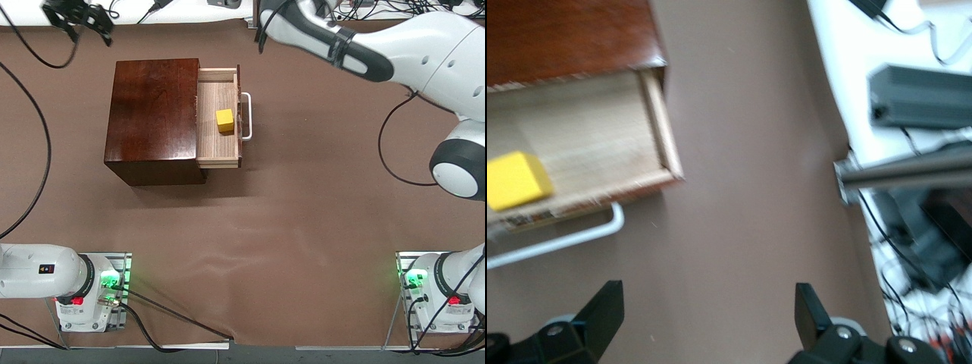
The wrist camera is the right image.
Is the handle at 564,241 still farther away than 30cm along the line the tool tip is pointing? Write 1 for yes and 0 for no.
0
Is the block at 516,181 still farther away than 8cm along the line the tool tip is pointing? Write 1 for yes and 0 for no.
1
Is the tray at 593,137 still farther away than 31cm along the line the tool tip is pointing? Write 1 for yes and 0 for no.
0
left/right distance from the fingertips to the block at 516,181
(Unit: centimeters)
I'd say 21.6cm left.
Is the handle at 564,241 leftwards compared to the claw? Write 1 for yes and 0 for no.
1
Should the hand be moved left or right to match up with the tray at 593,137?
Looks like left.
